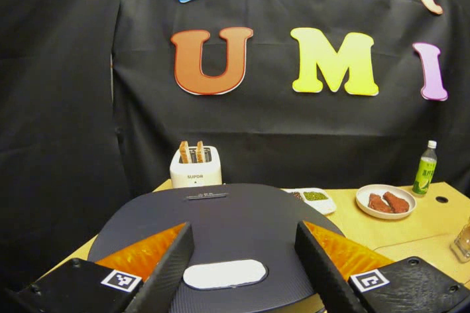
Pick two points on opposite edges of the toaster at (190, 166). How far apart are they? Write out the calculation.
Actual size ≈ 11.5 cm
Opposite edges: (169, 168), (220, 164)
Apparent size = √((220 - 169)² + (168 - 164)²) = 51 px
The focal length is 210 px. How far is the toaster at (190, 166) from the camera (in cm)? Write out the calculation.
Distance from the camera = focal length × actual size / apparent size = 210 × 11.5 / 51 = 47.4 cm
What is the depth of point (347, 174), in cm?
77.4
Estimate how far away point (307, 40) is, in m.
0.708
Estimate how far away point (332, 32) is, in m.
0.691
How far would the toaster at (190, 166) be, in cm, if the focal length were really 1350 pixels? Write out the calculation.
Distance from the camera = focal length × actual size / apparent size = 1350 × 11.5 / 51 = 304.4 cm
